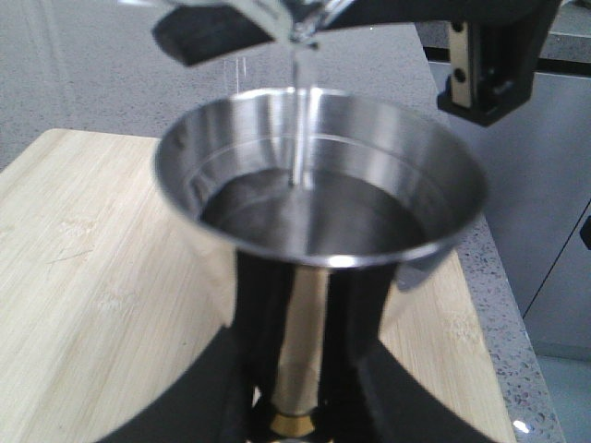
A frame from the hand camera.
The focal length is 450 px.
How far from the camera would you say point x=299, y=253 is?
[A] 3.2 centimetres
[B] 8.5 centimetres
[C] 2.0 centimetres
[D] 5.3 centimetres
B
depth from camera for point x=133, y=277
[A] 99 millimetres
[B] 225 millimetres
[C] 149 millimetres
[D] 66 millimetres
B
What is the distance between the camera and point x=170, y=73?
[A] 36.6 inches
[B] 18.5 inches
B
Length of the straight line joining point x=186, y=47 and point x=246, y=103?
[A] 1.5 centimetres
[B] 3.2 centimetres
A
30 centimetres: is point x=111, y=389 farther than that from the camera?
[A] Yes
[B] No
B
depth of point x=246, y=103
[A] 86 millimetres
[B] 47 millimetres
A
